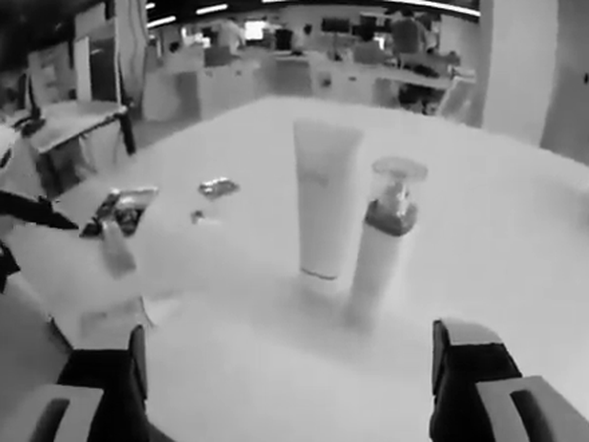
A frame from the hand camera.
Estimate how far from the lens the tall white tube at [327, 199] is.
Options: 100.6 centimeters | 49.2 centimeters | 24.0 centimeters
24.0 centimeters
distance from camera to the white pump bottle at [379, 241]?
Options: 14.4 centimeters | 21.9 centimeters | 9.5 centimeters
21.9 centimeters
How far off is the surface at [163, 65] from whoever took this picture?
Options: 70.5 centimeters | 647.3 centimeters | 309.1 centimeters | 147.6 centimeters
309.1 centimeters
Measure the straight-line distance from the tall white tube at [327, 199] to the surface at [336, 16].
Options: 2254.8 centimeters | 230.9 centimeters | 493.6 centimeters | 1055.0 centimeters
493.6 centimeters
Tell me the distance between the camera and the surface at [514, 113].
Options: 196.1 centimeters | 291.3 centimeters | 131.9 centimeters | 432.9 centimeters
196.1 centimeters
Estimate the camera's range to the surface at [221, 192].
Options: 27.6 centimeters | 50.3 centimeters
50.3 centimeters
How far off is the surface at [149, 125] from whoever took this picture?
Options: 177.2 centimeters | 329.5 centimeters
329.5 centimeters
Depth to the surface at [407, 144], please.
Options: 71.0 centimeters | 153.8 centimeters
71.0 centimeters
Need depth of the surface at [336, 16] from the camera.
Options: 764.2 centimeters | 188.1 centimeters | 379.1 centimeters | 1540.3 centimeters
379.1 centimeters
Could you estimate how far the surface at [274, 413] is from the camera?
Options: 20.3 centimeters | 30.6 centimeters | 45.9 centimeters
20.3 centimeters
